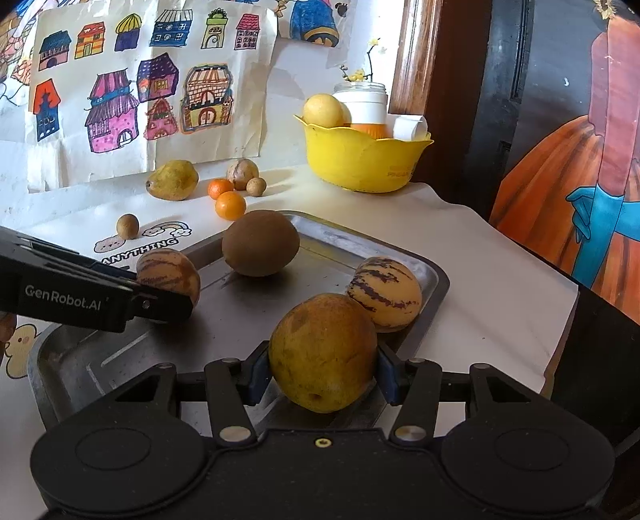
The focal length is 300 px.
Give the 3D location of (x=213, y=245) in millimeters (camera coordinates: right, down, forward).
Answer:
(-102, -29, 265)

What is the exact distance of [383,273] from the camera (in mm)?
187

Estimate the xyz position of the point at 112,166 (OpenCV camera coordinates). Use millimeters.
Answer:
(-289, -150, 316)

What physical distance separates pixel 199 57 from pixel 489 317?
0.480m

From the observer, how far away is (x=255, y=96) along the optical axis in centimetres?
40.6

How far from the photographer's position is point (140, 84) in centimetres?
28.1

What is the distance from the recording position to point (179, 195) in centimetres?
35.1

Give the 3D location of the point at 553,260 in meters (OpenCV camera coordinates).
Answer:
(0.533, -0.037, 0.541)

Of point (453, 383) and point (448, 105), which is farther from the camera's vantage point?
point (448, 105)

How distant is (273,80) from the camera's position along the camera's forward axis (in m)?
0.409

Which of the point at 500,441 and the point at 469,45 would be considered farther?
the point at 469,45

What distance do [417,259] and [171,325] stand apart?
218 mm

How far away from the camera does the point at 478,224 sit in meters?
0.412

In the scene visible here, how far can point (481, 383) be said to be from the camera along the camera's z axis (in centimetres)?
7.4

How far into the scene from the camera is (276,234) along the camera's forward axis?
0.773 ft

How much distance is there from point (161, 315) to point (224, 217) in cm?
19.8

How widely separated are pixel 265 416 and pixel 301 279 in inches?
5.08

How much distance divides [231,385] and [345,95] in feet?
1.363

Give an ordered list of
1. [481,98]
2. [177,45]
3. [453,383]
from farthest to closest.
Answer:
[481,98] > [177,45] > [453,383]

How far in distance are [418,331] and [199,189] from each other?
362 millimetres

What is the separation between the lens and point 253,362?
0.351 feet

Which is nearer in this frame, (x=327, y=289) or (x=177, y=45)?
(x=327, y=289)

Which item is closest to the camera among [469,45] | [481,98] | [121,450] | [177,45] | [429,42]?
[121,450]
